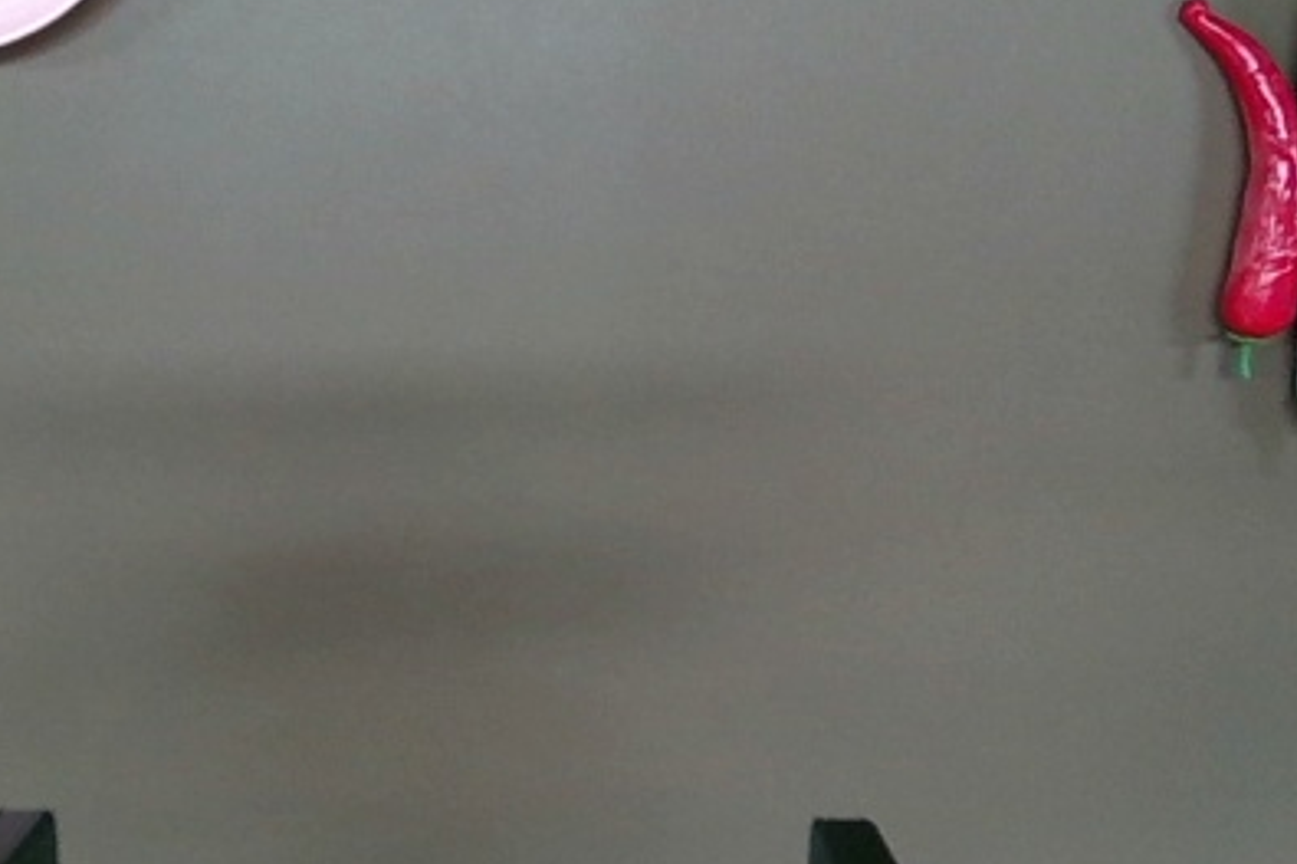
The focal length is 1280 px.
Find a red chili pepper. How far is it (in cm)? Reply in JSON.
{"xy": [1265, 284], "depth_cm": 58.9}
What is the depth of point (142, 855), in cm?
62.0
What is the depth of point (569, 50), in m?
0.564
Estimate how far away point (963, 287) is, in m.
0.597
